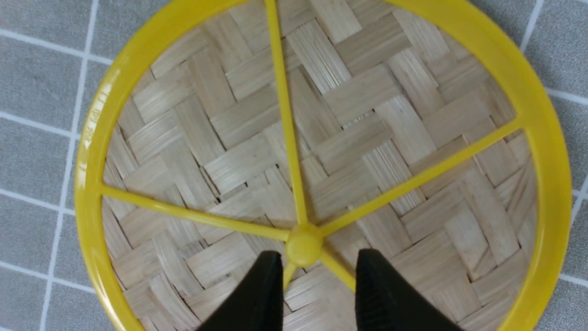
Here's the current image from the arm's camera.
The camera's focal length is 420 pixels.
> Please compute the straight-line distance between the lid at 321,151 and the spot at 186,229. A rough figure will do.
roughly 7 cm
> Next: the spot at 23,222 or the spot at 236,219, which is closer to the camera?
the spot at 236,219
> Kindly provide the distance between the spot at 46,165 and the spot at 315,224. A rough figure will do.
roughly 15 cm
